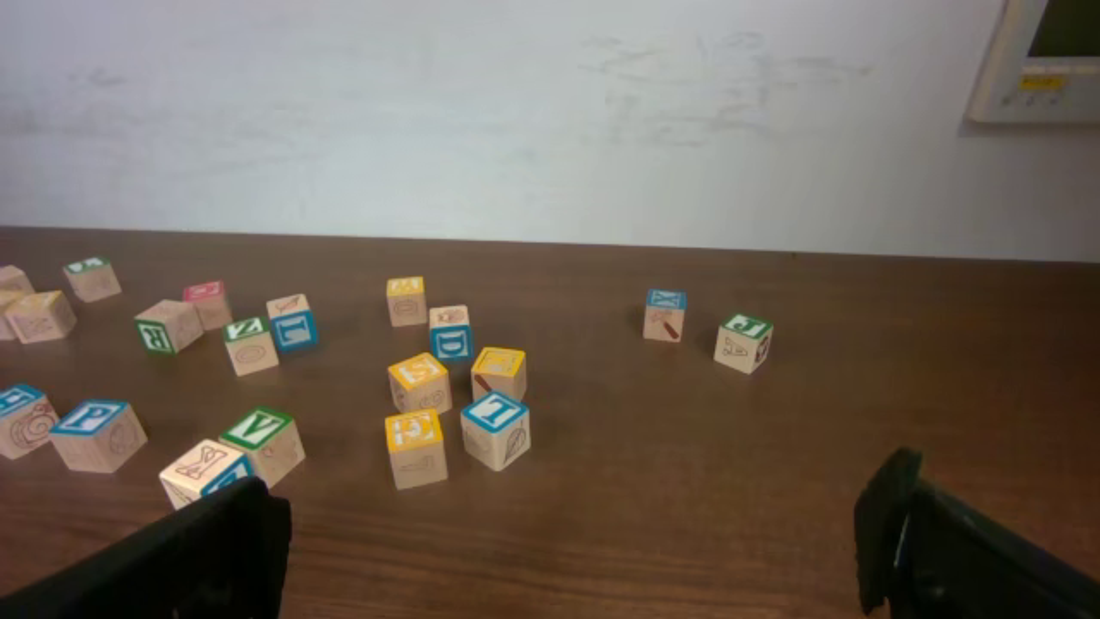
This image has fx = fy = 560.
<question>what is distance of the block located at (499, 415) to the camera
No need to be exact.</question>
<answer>About 33 cm.</answer>
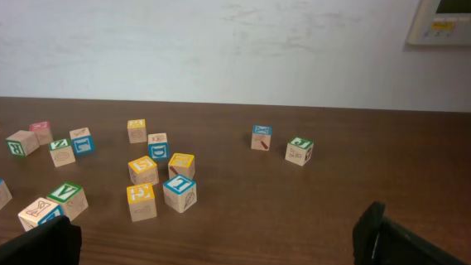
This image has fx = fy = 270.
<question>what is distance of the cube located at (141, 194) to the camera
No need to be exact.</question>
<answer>About 32 cm.</answer>
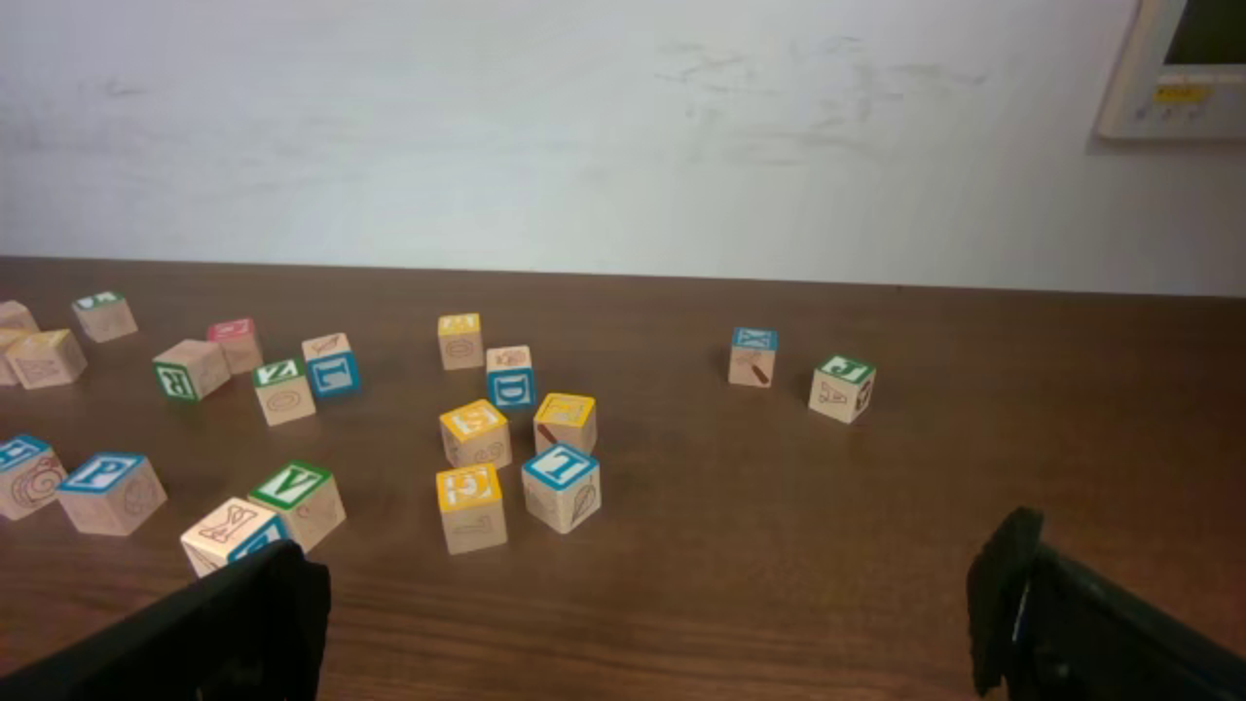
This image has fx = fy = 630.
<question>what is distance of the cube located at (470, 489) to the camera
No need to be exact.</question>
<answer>About 32 cm.</answer>
